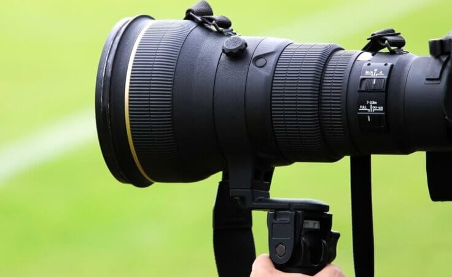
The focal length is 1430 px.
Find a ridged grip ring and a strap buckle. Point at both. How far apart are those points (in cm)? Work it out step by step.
Ridged grip ring: pixel (154, 94), depth: about 137.1 cm
Strap buckle: pixel (212, 23), depth: about 141.6 cm
Gap across the image: about 9.0 cm
Depth gap = 141.6 - 137.1 = 4.5 cm
Total distance = sqrt(gap across the image^2 + depth gap^2) = sqrt(9.0^2 + 4.5^2) = 10.1 cm
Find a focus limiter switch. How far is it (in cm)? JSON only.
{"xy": [373, 97], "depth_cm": 131.2}
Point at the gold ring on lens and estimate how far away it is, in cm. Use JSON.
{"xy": [128, 102], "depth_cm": 137.3}
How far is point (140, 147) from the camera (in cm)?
137.7
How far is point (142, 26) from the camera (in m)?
1.42
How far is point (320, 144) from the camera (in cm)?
133.8
